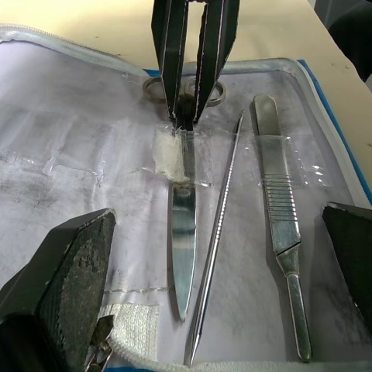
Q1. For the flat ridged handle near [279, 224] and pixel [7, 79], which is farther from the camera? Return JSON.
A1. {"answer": "pixel [7, 79]"}

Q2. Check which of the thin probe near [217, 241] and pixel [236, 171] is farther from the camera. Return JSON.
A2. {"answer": "pixel [236, 171]"}

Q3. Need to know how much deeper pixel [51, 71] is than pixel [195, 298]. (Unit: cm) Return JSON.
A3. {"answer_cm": 7.6}

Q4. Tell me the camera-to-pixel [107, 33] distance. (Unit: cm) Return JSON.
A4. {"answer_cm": 21.4}

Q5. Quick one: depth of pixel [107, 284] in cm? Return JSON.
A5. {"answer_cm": 9.1}

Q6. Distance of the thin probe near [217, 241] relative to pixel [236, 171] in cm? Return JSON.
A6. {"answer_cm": 3.4}

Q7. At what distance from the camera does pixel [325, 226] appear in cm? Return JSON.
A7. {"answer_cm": 10.1}

